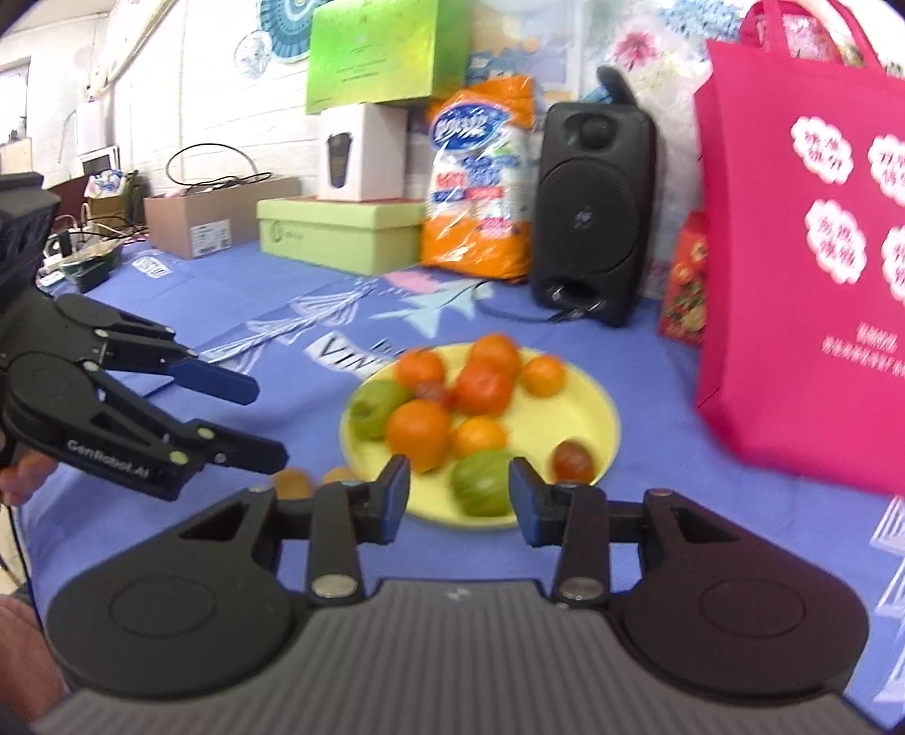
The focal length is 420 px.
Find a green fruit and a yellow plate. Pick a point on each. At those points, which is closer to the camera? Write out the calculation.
Green fruit: pixel (372, 404), depth ~ 28.5 cm
Yellow plate: pixel (582, 411), depth ~ 31.7 cm
Depths: 28.5 < 31.7
Closer to the camera: green fruit
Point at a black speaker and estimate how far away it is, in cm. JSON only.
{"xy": [598, 154], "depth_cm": 38.1}
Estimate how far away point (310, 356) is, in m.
0.38
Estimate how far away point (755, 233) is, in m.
0.26
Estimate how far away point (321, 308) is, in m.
0.47
